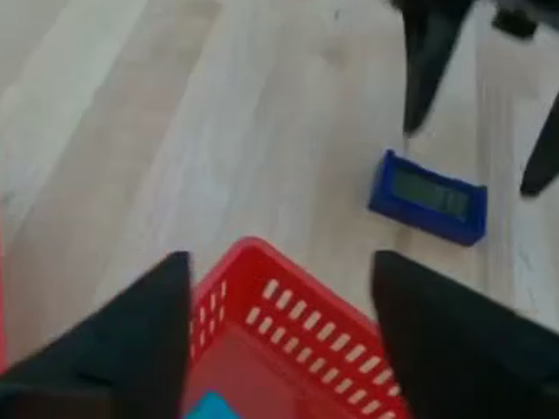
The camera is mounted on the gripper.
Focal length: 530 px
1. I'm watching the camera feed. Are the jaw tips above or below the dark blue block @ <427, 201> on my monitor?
In the frame, the jaw tips are below the dark blue block @ <427, 201>.
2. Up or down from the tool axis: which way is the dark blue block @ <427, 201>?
Move down.
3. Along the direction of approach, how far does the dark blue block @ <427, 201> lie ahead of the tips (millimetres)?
Approx. 176 millimetres.
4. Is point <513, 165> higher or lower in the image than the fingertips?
In the image, point <513, 165> appears higher than the fingertips.
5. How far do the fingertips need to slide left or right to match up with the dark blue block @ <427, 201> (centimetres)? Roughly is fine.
My estimate is 10 centimetres right.
